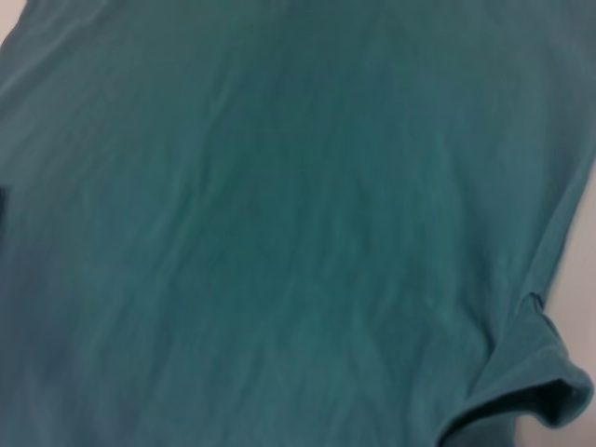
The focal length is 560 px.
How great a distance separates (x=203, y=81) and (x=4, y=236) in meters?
0.18

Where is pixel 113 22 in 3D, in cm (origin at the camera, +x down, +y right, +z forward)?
(-17.1, -16.1, 48.0)

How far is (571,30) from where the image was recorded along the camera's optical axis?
330 millimetres

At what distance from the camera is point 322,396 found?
0.29 metres

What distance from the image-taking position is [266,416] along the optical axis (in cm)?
29.6

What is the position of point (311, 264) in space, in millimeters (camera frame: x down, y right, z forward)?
(22, 4, 325)

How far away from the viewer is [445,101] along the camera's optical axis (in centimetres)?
33.9

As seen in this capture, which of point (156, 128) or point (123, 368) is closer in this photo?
point (123, 368)

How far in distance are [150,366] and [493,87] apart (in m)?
0.26

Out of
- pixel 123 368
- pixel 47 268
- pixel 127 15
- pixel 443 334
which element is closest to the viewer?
pixel 443 334

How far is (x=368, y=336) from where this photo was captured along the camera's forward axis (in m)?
0.29

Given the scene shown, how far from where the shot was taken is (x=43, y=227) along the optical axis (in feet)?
1.34

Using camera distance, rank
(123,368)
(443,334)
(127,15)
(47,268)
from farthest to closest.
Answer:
(127,15) → (47,268) → (123,368) → (443,334)

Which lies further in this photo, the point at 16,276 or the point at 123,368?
the point at 16,276

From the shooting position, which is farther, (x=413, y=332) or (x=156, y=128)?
(x=156, y=128)

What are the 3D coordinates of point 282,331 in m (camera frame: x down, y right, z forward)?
(0.059, -0.012, 0.313)

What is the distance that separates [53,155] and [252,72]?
0.553ft

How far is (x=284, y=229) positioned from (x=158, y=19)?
0.23 metres

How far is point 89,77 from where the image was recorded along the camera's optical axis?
461 mm

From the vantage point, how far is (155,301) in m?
0.35

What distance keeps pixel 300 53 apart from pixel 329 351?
0.690 ft

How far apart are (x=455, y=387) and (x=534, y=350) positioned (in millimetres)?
40

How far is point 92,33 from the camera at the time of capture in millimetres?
482
